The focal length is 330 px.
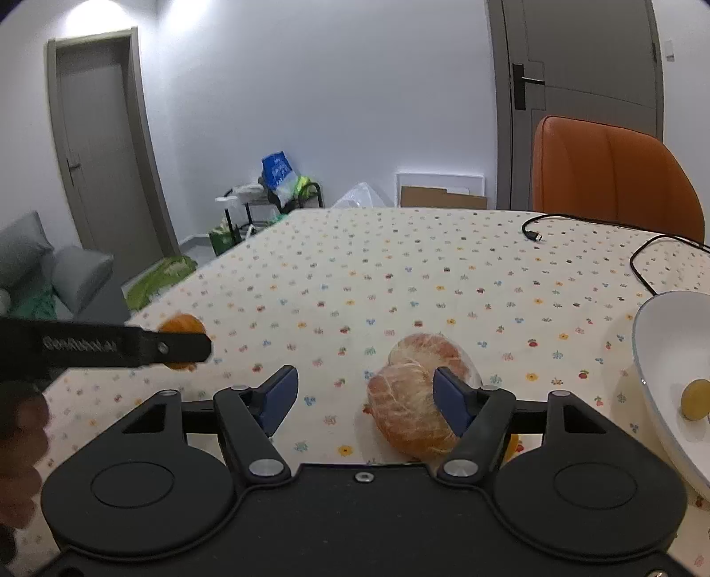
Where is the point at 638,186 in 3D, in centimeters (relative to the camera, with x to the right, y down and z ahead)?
(55.6, -22.2, 47.8)

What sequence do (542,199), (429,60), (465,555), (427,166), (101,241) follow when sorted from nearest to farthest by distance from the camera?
(465,555) < (542,199) < (429,60) < (427,166) < (101,241)

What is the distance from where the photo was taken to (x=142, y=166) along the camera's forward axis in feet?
6.549

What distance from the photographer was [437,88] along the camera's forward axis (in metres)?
1.345

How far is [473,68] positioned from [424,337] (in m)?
1.555

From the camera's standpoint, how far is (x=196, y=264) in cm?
226.4

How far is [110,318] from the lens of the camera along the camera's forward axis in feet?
3.938

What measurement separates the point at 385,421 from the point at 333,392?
52mm

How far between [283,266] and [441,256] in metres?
0.175

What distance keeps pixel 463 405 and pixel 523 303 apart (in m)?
0.193

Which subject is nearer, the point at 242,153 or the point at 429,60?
the point at 429,60

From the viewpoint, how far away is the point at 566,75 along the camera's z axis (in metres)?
1.050

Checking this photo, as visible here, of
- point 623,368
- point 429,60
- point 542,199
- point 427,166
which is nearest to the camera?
point 623,368

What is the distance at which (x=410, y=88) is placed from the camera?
139.0 cm

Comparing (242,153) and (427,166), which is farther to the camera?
(242,153)

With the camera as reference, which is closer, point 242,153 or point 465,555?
point 465,555

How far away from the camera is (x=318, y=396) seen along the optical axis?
0.662 ft

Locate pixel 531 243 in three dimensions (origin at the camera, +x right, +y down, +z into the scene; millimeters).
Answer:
(197, -62, 358)

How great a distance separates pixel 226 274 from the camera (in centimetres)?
36.8

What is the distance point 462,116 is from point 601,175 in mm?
1089

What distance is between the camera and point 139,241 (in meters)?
2.159

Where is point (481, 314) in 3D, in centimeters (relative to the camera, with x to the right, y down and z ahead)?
(9.3, 1.5, 25.6)

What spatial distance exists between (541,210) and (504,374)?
0.368 meters
